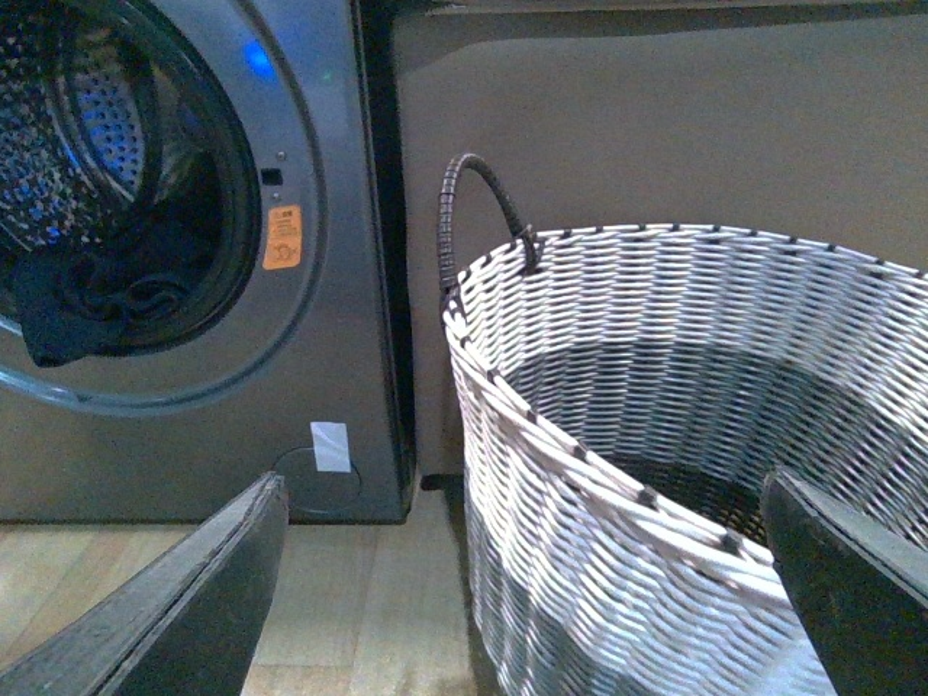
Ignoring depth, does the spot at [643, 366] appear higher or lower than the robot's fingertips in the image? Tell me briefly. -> In the image, the spot at [643, 366] appears higher than the robot's fingertips.
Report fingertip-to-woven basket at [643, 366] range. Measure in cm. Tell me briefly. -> roughly 44.2 centimeters
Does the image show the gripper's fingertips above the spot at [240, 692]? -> yes
